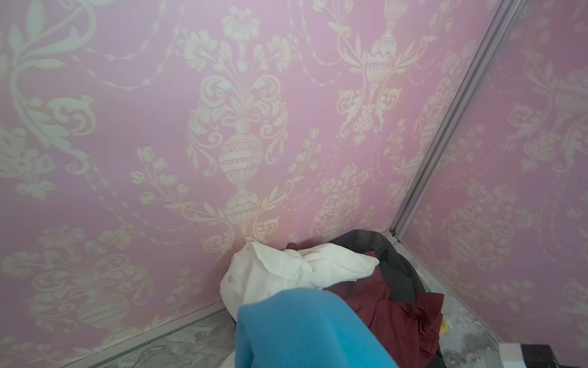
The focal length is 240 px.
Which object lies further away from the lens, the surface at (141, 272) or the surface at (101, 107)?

The surface at (141, 272)

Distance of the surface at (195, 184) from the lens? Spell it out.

Forty-two centimetres

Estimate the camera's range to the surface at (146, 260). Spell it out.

Forty-six centimetres

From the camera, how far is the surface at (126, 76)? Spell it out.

Thirty centimetres

